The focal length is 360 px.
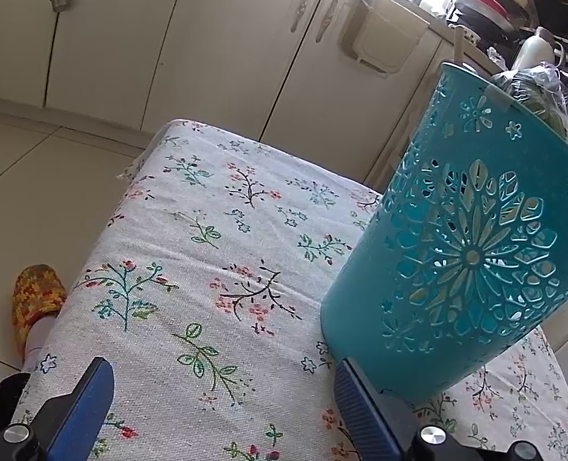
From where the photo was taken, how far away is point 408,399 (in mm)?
176

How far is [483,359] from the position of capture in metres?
0.150

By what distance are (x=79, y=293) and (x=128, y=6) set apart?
3.291 ft

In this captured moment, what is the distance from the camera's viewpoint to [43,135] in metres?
0.945

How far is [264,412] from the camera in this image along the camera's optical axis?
0.144 meters

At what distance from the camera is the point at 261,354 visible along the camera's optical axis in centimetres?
16.9

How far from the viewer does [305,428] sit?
0.482 feet

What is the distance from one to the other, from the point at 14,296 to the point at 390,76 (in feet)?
3.596

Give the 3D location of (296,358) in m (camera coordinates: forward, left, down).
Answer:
(0.177, -0.008, 0.066)

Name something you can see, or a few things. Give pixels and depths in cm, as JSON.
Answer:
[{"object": "desk", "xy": [224, 253], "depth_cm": 21.4}]

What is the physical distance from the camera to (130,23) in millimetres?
835

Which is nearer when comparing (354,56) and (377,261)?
(377,261)

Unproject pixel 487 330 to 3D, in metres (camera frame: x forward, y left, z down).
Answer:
(0.135, -0.092, 0.040)

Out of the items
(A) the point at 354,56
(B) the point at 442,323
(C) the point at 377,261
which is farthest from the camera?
(A) the point at 354,56

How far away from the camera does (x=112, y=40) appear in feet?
2.814

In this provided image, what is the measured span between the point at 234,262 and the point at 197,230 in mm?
32

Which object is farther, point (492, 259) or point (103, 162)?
point (103, 162)

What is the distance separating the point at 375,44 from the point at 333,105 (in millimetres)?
253
